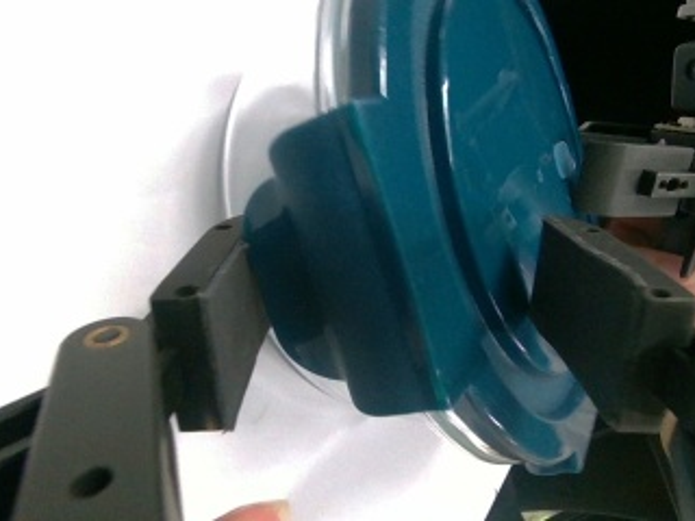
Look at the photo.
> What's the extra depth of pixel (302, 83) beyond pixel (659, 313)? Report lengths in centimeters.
By about 11.5 cm.
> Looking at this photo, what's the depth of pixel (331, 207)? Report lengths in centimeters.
The camera is 7.6 cm from pixel (331, 207).
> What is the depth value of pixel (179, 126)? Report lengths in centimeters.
13.4 cm.
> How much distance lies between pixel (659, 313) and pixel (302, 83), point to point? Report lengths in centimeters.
I'd say 15.0 cm.
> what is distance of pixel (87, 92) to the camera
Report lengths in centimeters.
That's 11.7 cm.
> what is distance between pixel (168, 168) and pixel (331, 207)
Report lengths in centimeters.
Straight line: 7.1 cm.
